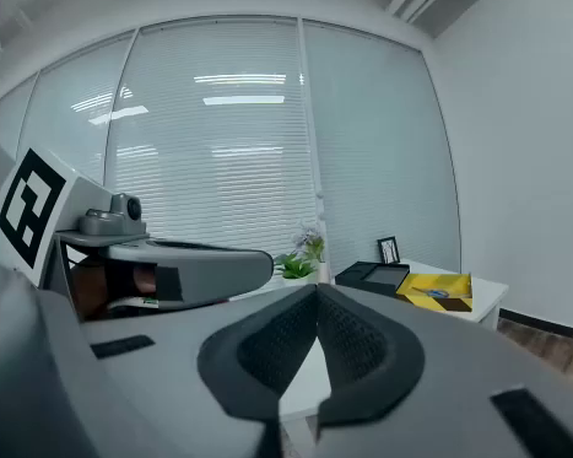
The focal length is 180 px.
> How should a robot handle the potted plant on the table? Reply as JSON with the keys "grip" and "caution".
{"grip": "Hold it gently by the pot, not by the leaves.", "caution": "Keep it upright and move it slowly so it does not tip over."}
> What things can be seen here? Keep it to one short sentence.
There are gripper fingers, a second gray device with a black and white marker, a green plant, a black box, a yellow box, a small black frame, a white table and window blinds.
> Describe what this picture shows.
A wide-angle view from a gripper with dark, textured fingers looks toward a white table holding a plant, a black box, a yellow box and a small frame, with large glass panels and closed blinds behind.
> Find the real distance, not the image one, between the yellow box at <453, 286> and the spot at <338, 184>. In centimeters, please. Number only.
70.8
